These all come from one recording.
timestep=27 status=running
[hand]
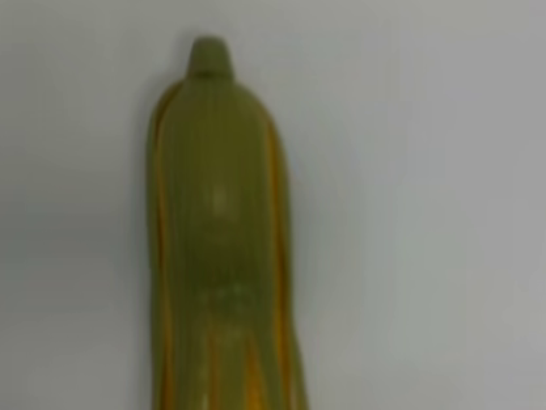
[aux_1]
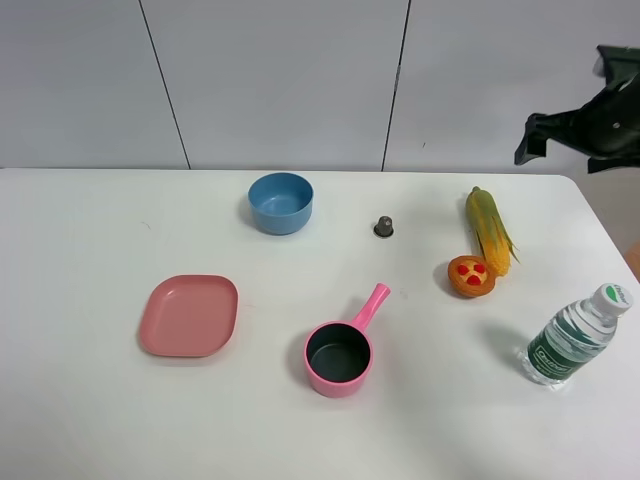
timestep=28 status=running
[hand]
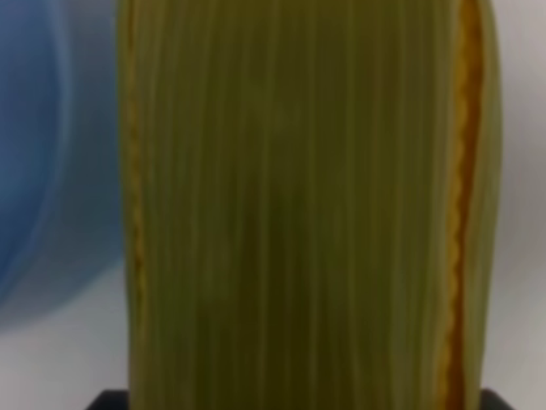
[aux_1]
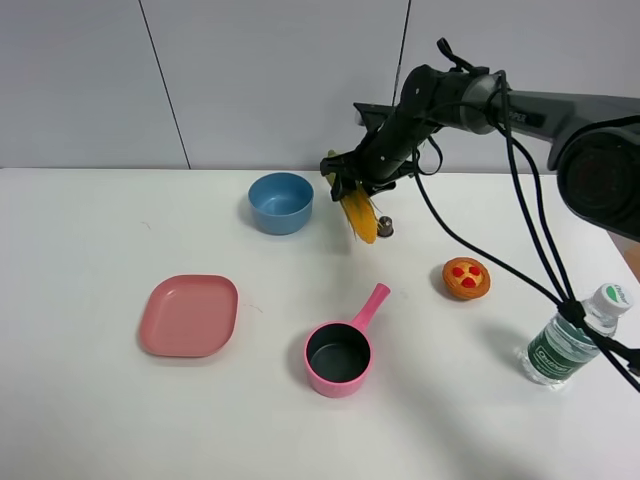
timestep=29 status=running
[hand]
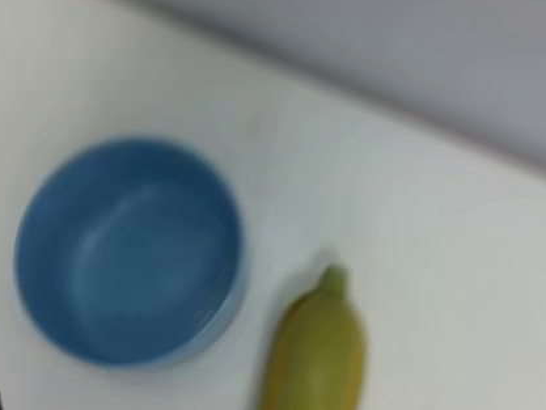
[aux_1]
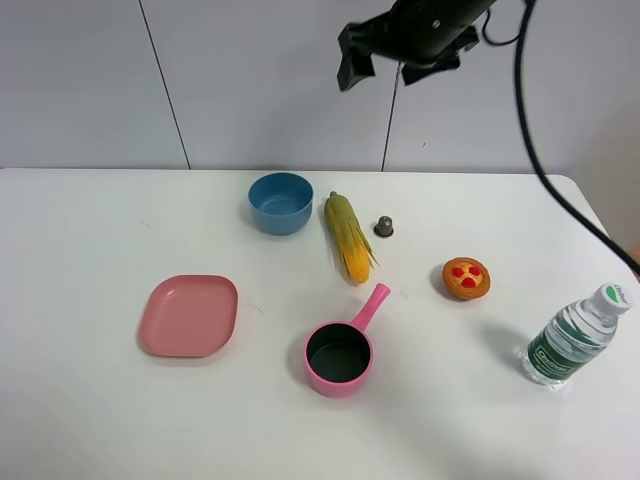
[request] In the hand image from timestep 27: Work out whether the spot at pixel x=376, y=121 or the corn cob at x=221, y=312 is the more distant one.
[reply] The spot at pixel x=376, y=121
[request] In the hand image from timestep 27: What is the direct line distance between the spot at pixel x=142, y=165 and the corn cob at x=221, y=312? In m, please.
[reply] 0.08 m
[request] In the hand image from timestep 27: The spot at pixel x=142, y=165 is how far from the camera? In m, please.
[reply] 0.29 m
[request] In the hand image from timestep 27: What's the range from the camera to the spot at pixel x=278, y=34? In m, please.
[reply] 0.30 m
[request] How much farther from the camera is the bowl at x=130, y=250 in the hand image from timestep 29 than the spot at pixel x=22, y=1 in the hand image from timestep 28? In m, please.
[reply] 0.21 m
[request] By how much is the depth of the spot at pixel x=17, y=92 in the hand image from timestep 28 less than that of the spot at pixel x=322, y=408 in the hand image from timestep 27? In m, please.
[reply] 0.04 m
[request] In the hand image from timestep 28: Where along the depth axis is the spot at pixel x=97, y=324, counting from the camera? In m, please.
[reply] 0.22 m
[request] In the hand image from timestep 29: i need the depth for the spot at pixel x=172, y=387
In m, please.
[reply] 0.42 m
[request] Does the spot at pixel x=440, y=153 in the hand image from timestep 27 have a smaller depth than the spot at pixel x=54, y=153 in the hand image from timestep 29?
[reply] Yes
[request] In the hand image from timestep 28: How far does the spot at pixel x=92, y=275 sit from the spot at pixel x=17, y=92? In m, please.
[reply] 0.06 m
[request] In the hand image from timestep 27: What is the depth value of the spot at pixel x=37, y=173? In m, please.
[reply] 0.30 m
